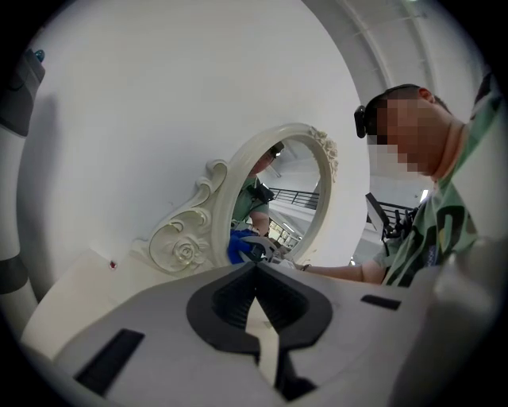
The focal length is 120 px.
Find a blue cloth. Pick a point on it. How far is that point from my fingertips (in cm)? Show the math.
Where the fingertips would meet: pixel (262, 258), depth ≈ 11.0 cm
Blue cloth: pixel (236, 245), depth ≈ 32.0 cm
Ahead = object depth − fingertip depth = 32.0 − 11.0 = 21.0 cm
Right of the fingertips ≈ -5.7 cm
Down from the fingertips ≈ 6.3 cm
Distance = √(ahead² + right² + down²) = √(21.0² + (-5.7)² + 6.3²) = 22.7 cm
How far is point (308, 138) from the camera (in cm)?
41.4
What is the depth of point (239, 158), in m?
0.298
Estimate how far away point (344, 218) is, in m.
0.796
